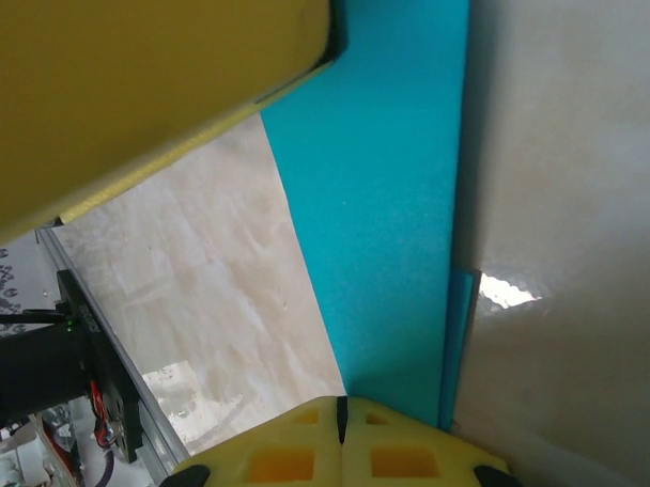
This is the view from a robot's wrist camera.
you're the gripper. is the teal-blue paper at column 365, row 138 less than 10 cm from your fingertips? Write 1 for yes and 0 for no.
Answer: 1
